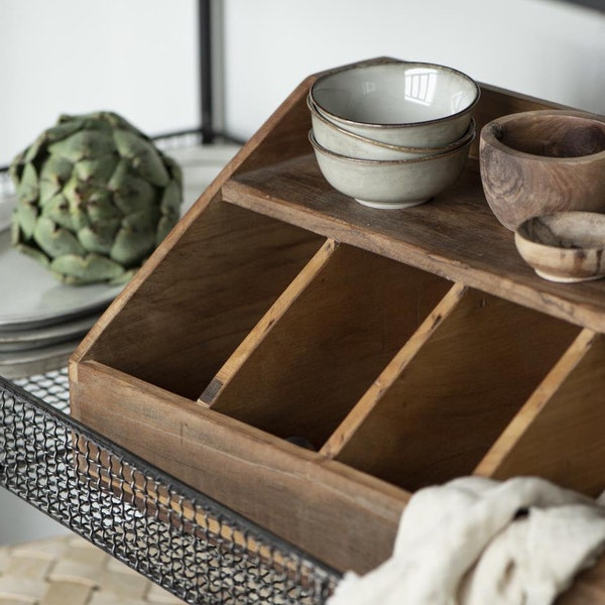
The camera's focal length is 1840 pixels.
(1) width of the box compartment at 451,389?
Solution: around 0.09 m
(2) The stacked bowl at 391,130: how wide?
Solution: around 0.11 m
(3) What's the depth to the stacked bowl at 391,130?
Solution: around 1.19 m
